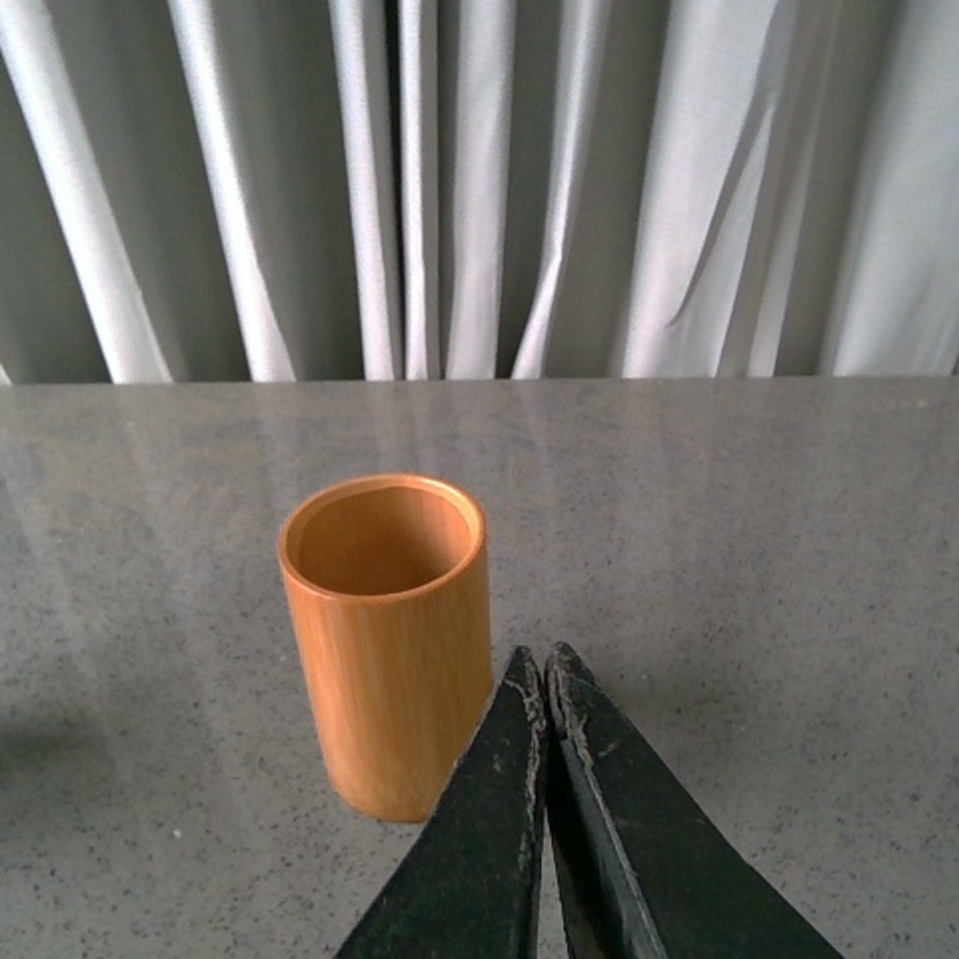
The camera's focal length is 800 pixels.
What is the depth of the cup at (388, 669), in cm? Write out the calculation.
Actual size ≈ 14.9 cm
Edge pixels: (378, 476), (397, 819)
Size in the image = √((397 − 378)² + (819 − 476)²) = 344 px
Depth = focal length × actual size / size in the image = 800 × 14.9 / 344 = 34.7 cm
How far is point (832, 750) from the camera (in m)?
0.37
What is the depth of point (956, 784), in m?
0.36
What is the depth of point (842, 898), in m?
0.32
